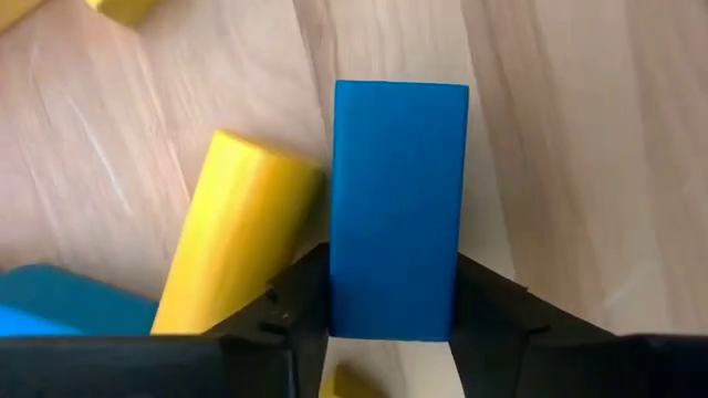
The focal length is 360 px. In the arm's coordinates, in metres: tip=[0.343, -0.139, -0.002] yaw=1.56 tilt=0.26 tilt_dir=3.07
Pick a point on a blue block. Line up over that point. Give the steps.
Blue block: pixel (397, 205)
Spot straight below the gripper: (390, 264)
Error right in the image: about -0.001 m
Error up in the image: about 0.021 m
Image right, in the arm's axes = (cos(yaw), sin(yaw)) = (cos(1.56), sin(1.56)) = (0.011, 1.000)
Image up, in the arm's axes = (-sin(yaw), cos(yaw)) = (-1.000, 0.011)
Move = error right * image right + error up * image up = -0.001 * (0.011, 1.000) + 0.021 * (-1.000, 0.011) = (-0.021, -0.001) m
Goal = tip + move = (0.343, -0.139) + (-0.021, -0.001) = (0.322, -0.140) m
Length of the move = sqrt((-0.021)^2 + (-0.001)^2) = 0.021 m
Lined up to begin with (within 0.02 m)? 0.021 >= 0.02, so no
